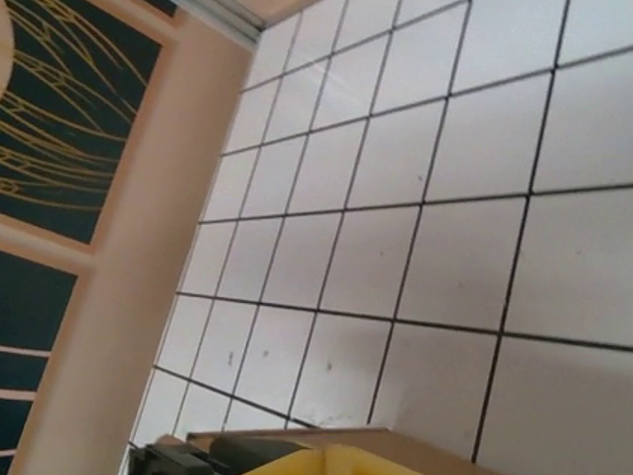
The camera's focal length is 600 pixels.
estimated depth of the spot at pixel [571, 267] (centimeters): 37.3
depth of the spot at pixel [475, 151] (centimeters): 47.2
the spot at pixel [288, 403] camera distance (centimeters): 53.7
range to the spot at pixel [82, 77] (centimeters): 79.2
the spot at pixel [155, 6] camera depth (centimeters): 85.8
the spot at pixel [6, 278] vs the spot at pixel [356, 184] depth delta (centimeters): 15.1
